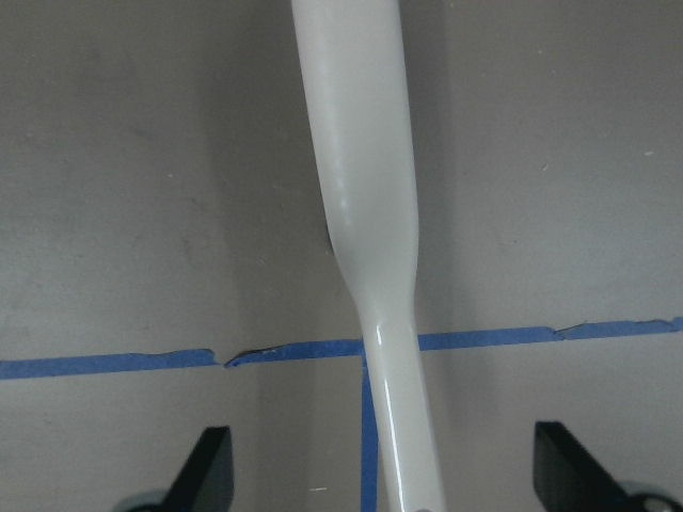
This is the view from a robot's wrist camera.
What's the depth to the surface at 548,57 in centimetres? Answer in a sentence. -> From the viewpoint of this photo, the surface at 548,57 is 24.2 cm away.
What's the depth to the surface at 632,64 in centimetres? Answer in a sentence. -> From the viewpoint of this photo, the surface at 632,64 is 24.9 cm away.
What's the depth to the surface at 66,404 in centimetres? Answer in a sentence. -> From the viewpoint of this photo, the surface at 66,404 is 25.6 cm away.
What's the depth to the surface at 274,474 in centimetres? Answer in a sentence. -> From the viewpoint of this photo, the surface at 274,474 is 28.4 cm away.
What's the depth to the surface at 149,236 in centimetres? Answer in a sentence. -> From the viewpoint of this photo, the surface at 149,236 is 23.9 cm away.
